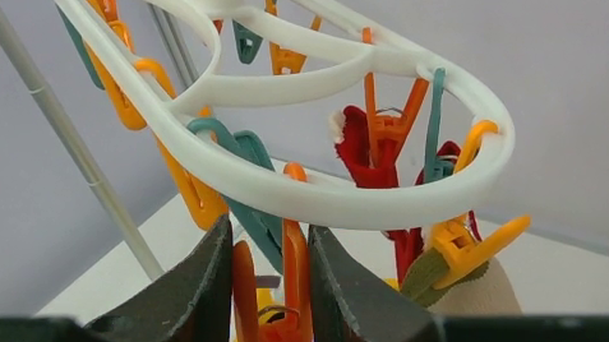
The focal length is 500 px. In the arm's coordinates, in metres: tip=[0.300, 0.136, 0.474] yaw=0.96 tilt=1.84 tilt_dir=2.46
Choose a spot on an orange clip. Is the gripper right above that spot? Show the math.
Orange clip: at (271, 340)
Where the gripper would land: (271, 226)
Error right in the picture: about -0.006 m
Error up in the picture: about -0.023 m
Picture right, in the arm's axes = (cos(yaw), sin(yaw)) = (cos(0.96), sin(0.96)) = (0.574, 0.819)
Picture up, in the arm's axes = (-sin(yaw), cos(yaw)) = (-0.819, 0.574)
Move = error right * picture right + error up * picture up = -0.006 * (0.574, 0.819) + (-0.023) * (-0.819, 0.574) = (0.015, -0.018) m
Target = tip + move = (0.300, 0.136) + (0.015, -0.018) = (0.315, 0.118) m
Distance to move = sqrt(0.015^2 + (-0.018)^2) = 0.023 m
Lined up (within 0.02 m)? 0.023 >= 0.02, so no
